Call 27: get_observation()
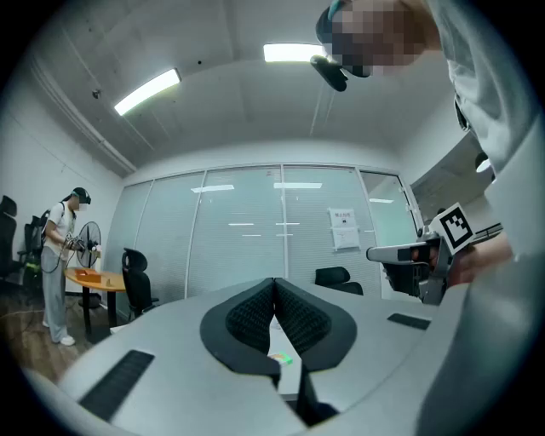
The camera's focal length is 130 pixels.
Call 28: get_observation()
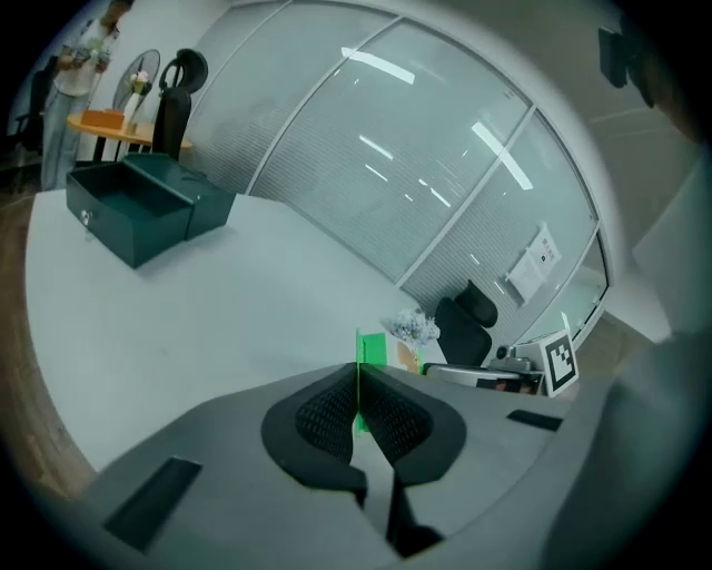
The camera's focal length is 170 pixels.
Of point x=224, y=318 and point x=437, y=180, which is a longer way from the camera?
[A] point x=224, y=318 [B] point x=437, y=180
[B]

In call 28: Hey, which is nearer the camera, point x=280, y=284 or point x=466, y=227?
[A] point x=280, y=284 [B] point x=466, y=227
[A]

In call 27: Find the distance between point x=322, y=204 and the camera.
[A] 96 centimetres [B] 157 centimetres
[B]

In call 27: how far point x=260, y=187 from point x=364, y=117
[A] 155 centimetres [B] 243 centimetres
[B]

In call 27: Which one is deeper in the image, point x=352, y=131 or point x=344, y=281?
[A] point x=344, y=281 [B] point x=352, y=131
[B]

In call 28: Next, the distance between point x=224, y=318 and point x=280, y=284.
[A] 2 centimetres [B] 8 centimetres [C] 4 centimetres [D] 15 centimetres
[D]

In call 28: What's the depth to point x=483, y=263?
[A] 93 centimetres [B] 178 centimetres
[A]

